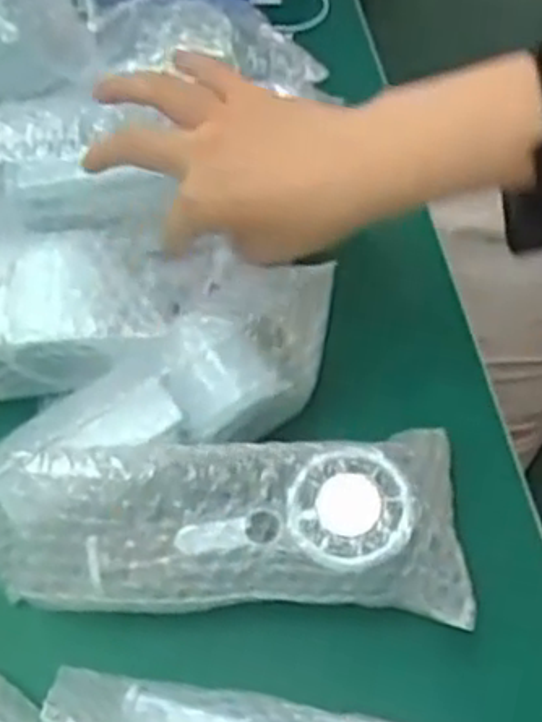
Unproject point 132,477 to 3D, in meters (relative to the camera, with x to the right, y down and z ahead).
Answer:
(-0.060, 0.051, 0.437)

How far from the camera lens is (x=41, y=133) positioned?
50.8 centimetres

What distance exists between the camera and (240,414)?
1.599 ft

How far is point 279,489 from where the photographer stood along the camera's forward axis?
0.45 metres

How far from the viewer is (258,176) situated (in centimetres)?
43.6

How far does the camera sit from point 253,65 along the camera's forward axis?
0.56m

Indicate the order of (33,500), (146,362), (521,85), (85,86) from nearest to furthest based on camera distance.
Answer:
(521,85) → (33,500) → (146,362) → (85,86)

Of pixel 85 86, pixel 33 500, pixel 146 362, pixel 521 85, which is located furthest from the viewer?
pixel 85 86

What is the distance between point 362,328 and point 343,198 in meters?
0.12

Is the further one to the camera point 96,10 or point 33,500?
point 96,10

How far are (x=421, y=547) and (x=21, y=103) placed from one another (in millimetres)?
295

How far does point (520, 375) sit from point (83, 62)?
78.6cm

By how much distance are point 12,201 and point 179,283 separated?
0.316 feet

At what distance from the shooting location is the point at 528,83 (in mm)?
385

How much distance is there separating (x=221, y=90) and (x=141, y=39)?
11.9 centimetres

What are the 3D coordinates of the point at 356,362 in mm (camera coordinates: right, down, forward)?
(44, 1, 535)

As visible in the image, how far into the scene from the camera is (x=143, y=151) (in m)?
0.46

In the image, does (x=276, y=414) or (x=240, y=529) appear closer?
(x=240, y=529)

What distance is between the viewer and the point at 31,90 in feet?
1.75

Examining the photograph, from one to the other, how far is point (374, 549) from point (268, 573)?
0.158ft

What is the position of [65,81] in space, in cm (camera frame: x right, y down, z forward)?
(-10.8, -14.5, 54.2)

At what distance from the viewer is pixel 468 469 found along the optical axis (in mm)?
516

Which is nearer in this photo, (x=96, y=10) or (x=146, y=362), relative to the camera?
(x=146, y=362)
